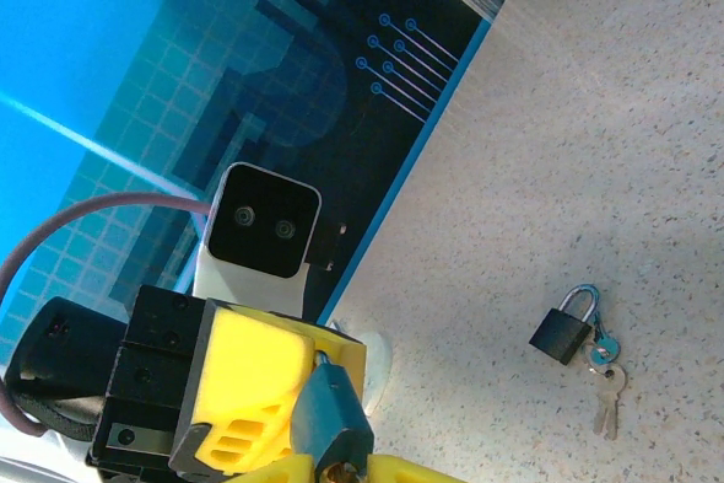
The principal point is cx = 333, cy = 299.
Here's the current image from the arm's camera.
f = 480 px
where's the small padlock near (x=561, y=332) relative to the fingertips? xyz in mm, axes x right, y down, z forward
[138, -15, 199]
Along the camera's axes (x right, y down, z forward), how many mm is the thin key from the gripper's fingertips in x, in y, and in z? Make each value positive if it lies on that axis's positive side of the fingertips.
[150, 9, 164]
